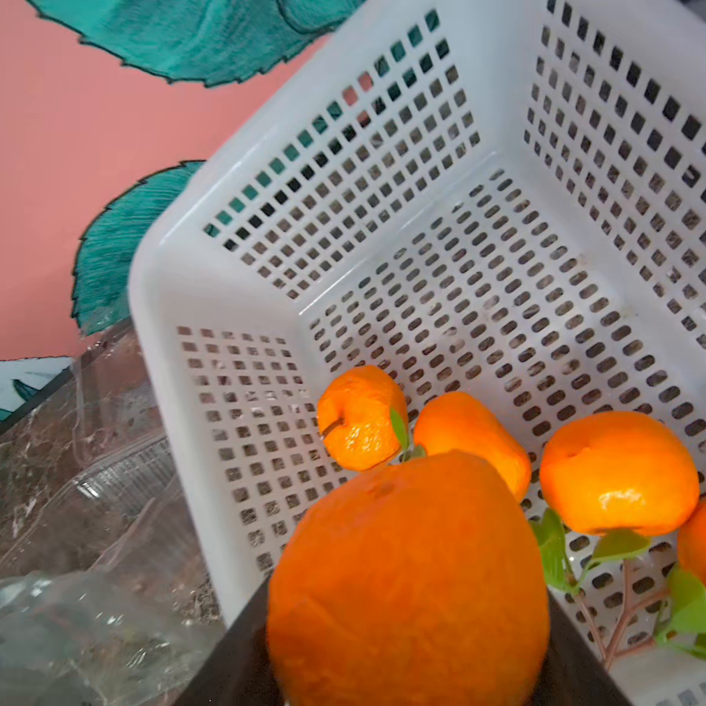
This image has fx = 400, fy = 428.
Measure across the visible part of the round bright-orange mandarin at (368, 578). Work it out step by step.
True span ≈ 4.9 cm
Edges: (270, 578), (543, 578)
Span in pixels = 543 - 270 = 273 px
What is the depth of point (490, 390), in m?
0.236
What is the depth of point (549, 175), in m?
0.235
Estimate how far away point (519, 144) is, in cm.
24.2
